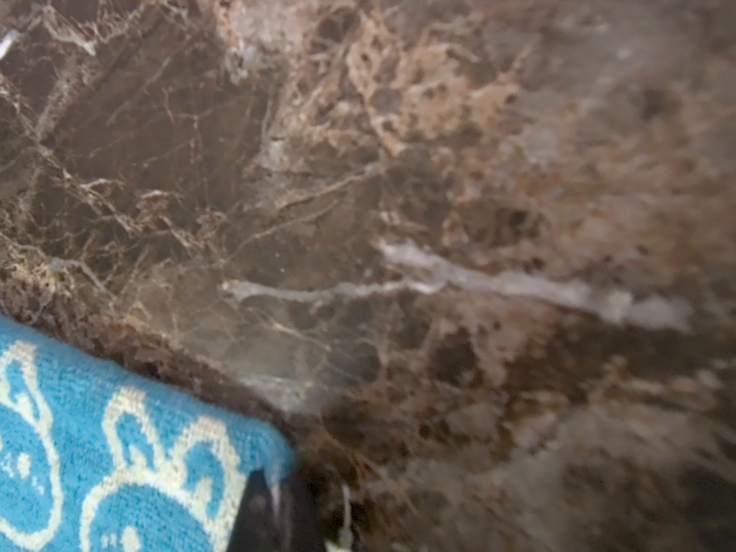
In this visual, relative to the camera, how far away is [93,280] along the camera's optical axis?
111 millimetres

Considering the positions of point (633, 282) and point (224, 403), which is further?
point (224, 403)

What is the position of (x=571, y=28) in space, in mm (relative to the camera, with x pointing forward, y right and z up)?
(77, 32, 37)

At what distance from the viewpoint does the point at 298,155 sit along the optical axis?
0.091m

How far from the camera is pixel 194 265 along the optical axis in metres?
0.101

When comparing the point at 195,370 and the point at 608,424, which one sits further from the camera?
the point at 195,370

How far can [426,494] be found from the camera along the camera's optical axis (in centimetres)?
9.2

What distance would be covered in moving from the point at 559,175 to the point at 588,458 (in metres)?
0.044

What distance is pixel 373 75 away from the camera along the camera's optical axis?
0.280 feet

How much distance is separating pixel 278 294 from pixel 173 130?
0.150 ft

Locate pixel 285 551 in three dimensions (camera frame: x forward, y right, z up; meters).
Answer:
(0.071, -0.014, -0.040)

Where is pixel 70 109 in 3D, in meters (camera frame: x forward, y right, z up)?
(0.107, -0.083, 0.043)

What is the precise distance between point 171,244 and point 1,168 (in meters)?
0.072

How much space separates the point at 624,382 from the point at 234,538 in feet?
0.220

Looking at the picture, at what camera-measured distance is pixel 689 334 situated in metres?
0.079

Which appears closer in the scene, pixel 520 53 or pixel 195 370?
pixel 520 53

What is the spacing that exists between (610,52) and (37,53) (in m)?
0.139

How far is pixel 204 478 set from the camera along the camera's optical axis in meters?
0.099

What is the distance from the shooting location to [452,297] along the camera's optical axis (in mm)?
87

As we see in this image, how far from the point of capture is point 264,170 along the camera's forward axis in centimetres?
9.4

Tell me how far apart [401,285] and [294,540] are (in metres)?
0.045
